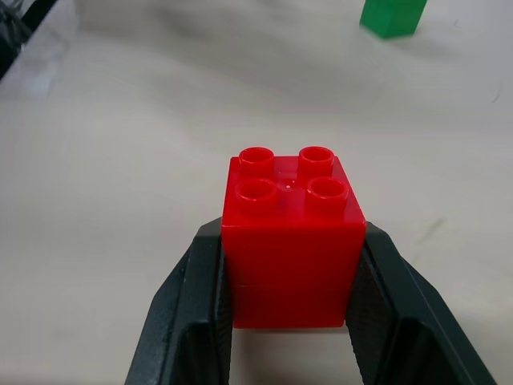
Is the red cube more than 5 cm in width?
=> No
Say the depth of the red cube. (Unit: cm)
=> 6.7 cm.
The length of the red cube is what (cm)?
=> Looks like 4.7 cm.
